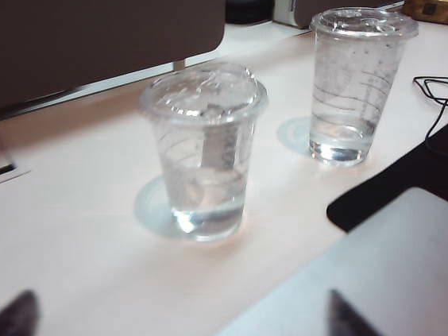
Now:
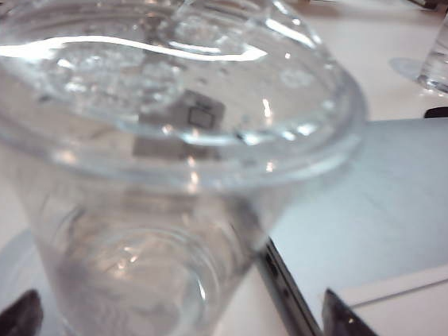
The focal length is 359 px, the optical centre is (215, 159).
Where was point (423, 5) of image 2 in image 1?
[299, 27]
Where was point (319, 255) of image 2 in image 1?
out of view
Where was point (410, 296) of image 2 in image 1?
out of view
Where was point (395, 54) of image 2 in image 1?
[282, 111]
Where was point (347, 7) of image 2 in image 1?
[226, 59]
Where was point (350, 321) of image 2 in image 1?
on the gripper
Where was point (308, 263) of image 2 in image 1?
out of view
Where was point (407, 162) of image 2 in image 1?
out of view
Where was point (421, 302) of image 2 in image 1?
out of view
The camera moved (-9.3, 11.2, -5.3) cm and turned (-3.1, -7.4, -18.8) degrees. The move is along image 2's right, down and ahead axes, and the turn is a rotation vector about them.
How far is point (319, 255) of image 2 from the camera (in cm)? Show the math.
Same point in image 1: out of view, so can't triangulate
Depth ≈ 18.7 cm
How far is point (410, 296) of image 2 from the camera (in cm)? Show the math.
Same point in image 1: out of view, so can't triangulate
Depth ≈ 17.8 cm
